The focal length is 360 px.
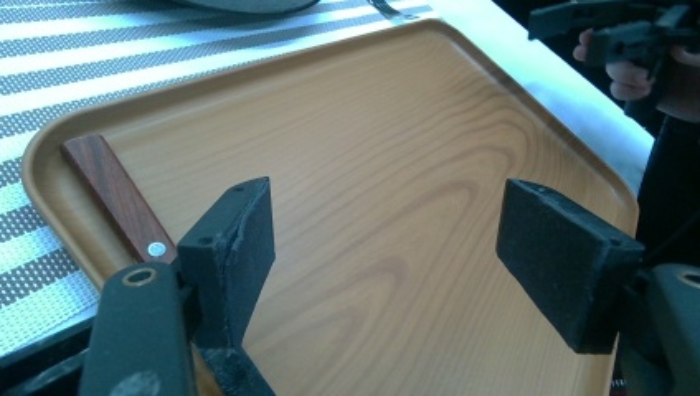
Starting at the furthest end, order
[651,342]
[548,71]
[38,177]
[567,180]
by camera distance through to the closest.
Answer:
[548,71]
[567,180]
[38,177]
[651,342]

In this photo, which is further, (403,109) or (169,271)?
(403,109)

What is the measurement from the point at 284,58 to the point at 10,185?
0.153 metres

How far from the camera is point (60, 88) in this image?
17.0 cm

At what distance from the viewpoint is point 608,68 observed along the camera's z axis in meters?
0.329

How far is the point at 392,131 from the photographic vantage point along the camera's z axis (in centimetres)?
25.1

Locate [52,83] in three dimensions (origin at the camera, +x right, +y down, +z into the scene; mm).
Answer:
(-142, -55, 169)

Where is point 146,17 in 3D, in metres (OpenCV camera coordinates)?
(-0.125, -0.111, 0.219)

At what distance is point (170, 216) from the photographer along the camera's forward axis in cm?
15.4

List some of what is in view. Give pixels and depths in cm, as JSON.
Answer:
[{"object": "wood-handled knife", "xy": [116, 193], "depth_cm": 14.1}]

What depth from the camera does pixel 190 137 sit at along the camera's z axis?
179mm

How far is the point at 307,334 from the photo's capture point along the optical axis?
0.151 metres

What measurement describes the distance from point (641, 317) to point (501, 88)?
0.341 m

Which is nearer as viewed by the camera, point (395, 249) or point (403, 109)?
point (395, 249)

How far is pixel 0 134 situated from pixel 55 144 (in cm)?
2.6

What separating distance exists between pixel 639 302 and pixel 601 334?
0.012m

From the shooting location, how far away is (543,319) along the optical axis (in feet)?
0.698

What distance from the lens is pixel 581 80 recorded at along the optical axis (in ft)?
1.600
